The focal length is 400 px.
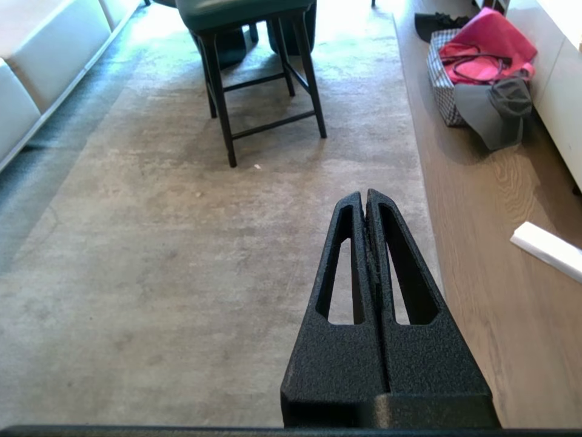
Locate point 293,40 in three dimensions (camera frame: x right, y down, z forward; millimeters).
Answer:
(16, -913, 2054)

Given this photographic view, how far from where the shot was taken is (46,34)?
176.7 centimetres

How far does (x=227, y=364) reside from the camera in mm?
1071

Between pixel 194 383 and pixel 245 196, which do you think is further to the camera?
pixel 245 196

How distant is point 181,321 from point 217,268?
0.194 m

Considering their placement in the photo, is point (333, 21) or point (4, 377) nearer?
point (4, 377)

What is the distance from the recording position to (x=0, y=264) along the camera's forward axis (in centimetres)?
141.3

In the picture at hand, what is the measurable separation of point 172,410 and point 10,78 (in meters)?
1.380

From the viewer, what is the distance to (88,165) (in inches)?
67.54

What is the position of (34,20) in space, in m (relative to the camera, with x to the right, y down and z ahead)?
(-1.063, -0.823, 1.767)

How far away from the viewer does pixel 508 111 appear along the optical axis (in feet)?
4.405

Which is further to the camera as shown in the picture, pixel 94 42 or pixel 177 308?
pixel 94 42

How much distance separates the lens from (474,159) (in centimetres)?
145.1

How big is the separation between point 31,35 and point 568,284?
2.149 metres

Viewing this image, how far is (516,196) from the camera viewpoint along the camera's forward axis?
1.309m

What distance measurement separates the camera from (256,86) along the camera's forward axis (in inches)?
77.39

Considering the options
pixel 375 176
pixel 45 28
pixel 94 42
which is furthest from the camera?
pixel 94 42

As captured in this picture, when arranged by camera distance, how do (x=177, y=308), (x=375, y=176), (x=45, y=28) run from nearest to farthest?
(x=177, y=308) → (x=375, y=176) → (x=45, y=28)

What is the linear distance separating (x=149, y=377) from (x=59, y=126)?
4.550 feet

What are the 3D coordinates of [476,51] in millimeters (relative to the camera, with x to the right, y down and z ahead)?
(806, -724, 1648)

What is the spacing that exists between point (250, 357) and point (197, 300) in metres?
0.255

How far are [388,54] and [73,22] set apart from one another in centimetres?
150.4

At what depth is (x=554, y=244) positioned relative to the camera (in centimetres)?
113.0
